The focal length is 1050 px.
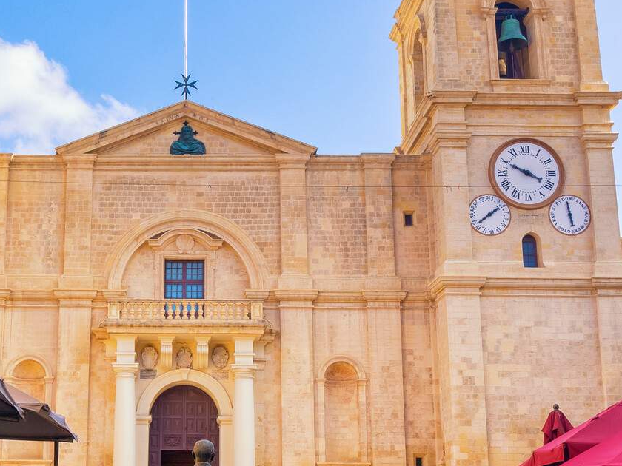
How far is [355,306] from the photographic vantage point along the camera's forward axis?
97.0 ft

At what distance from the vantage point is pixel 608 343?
2871cm

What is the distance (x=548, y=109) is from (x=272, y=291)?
9.24 metres

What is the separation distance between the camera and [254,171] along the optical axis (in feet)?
100

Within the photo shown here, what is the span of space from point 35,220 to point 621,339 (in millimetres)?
16134

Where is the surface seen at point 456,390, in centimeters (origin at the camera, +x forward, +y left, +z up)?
(2769, -369, -405)

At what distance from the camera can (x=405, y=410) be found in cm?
2897

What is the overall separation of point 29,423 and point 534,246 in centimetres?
2008

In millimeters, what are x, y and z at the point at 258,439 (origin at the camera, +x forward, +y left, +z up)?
(28422, 1412, -5590)

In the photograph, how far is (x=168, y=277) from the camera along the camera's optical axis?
29748mm

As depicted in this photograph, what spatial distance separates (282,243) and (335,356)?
348 cm

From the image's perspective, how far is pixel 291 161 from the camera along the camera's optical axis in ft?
100

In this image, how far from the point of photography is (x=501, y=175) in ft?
98.5

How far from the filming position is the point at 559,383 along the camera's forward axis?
93.4 feet

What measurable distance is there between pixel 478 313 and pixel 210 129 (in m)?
9.27

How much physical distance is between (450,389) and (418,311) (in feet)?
9.46

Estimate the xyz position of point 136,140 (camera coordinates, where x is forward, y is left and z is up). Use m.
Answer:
(30.51, 5.09, 2.73)

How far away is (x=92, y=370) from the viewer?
2802 cm
